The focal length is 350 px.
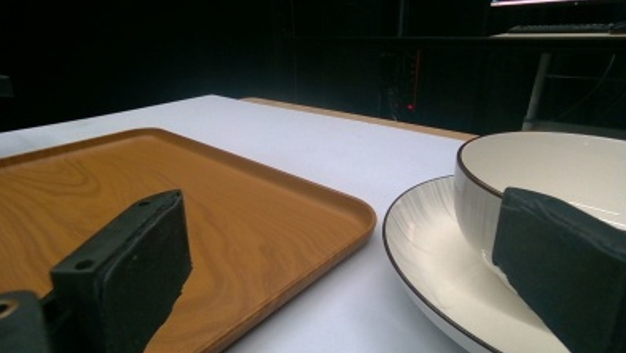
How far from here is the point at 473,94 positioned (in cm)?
168.7

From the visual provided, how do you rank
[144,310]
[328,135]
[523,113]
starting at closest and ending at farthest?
[144,310], [328,135], [523,113]

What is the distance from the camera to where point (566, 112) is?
1459 millimetres

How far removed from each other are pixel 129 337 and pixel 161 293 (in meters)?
0.01

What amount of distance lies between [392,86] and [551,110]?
0.80 metres

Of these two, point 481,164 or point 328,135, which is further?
point 328,135

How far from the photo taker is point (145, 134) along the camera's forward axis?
1.515 ft

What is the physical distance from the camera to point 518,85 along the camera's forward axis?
1539 mm

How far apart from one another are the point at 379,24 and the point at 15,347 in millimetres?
1647

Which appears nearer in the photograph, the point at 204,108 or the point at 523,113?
the point at 204,108

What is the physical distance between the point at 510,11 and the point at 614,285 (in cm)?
172.0

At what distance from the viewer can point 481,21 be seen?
1.43 meters

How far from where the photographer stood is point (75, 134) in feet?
1.61

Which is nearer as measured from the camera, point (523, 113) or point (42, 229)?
point (42, 229)

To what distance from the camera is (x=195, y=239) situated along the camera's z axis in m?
0.24

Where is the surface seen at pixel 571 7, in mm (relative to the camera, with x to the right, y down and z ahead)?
(1003, -660, 1361)

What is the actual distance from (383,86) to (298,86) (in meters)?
0.48

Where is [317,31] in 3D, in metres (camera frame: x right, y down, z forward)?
(0.020, -0.650, 1.550)

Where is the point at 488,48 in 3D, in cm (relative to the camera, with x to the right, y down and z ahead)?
(53.2, -39.0, 106.0)

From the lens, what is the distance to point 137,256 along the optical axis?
2.55 inches

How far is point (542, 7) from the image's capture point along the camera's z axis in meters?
1.40

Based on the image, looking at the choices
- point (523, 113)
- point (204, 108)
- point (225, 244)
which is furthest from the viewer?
point (523, 113)

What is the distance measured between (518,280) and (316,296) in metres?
0.12
